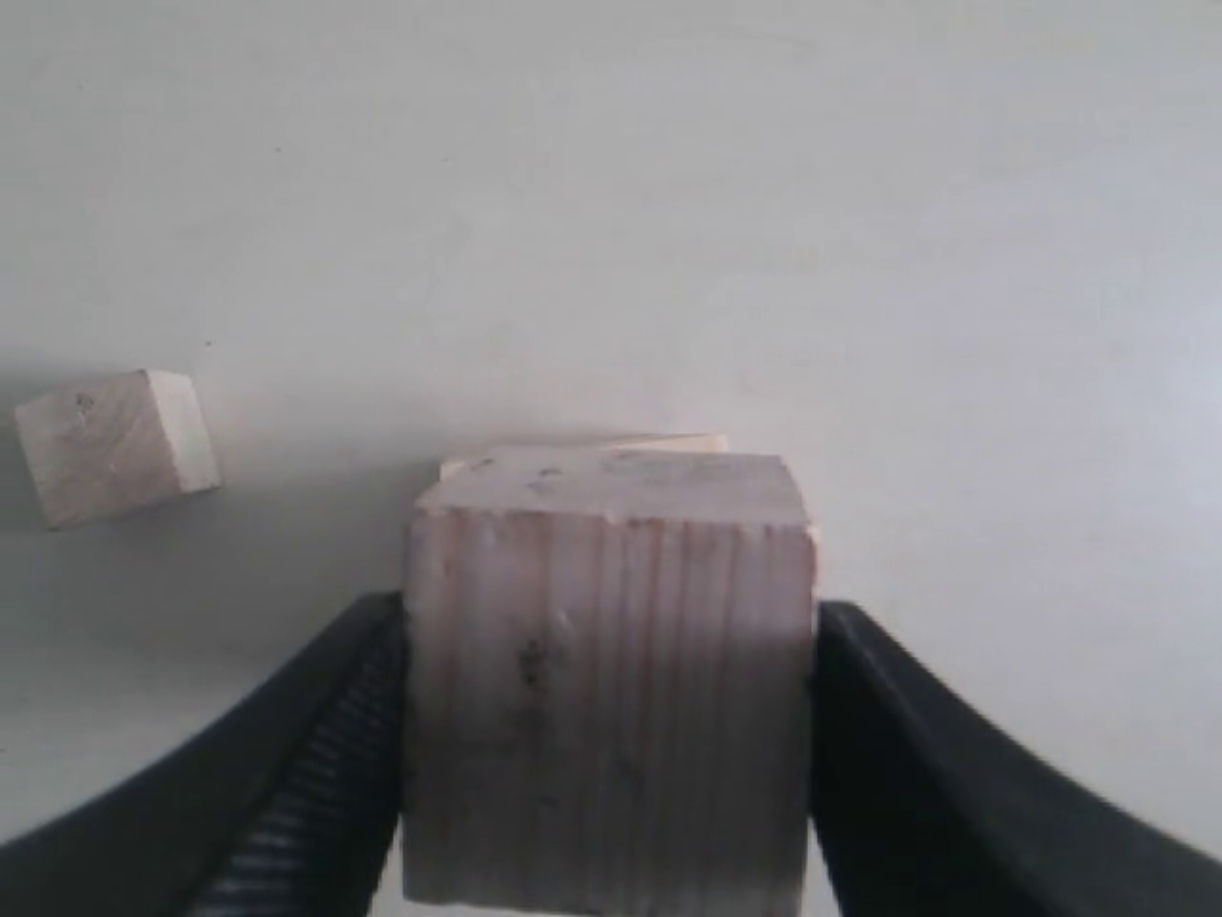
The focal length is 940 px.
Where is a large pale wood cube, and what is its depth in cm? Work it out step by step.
Position in the image: (613, 602)
Edge pixels: (408, 677), (805, 687)
Apparent span = √((805 - 408)² + (687 - 677)²) = 397 px
Physical span ≈ 4.4 cm
Depth = focal length × physical span / apparent span = 940 × 4.4 / 397 = 10.4 cm
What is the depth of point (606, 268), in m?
0.331
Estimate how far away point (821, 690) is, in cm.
10.7
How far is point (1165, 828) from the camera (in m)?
0.356
